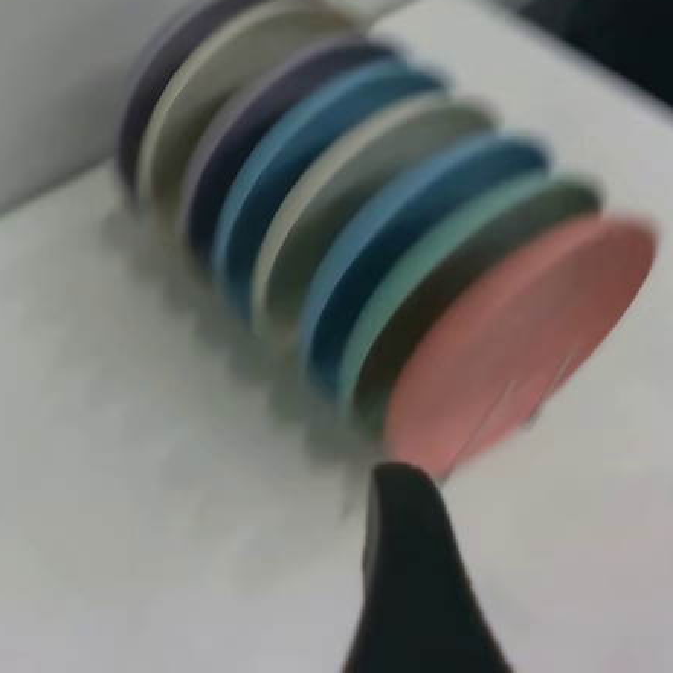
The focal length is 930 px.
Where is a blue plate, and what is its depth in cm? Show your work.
Location: (472, 168)
Edges: (301, 348), (504, 136)
Apparent span = √((504 − 301)² + (348 − 136)²) = 294 px
Physical span ≈ 14.6 cm
Distance from the camera = focal length × physical span / apparent span = 930 × 14.6 / 294 = 46.2 cm
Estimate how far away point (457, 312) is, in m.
0.44
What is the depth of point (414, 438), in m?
0.50
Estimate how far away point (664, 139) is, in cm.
77.7
